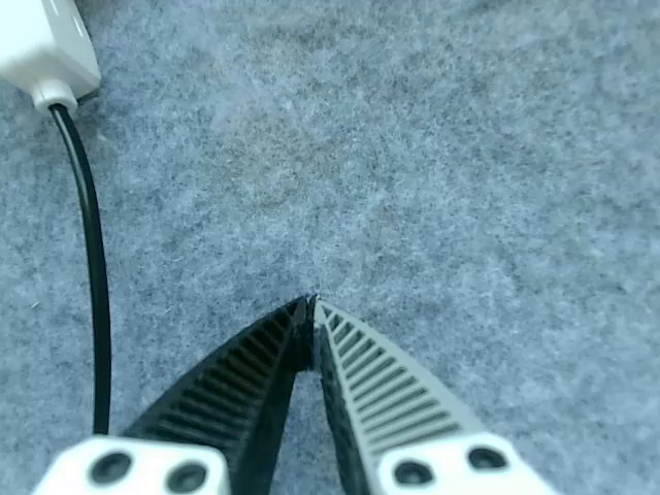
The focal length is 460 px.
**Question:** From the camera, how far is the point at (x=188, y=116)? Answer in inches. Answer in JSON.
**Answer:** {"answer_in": 5.4}

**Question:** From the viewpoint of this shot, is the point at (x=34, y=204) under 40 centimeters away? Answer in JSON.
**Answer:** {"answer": true}

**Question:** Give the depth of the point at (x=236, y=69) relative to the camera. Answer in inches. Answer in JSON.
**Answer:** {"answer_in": 5.3}

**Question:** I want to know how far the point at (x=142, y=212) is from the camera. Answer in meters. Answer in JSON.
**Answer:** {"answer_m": 0.140}

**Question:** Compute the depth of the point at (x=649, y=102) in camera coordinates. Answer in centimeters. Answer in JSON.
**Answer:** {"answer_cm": 11.4}

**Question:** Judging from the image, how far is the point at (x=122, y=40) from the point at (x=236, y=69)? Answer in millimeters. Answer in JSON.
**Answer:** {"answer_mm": 39}

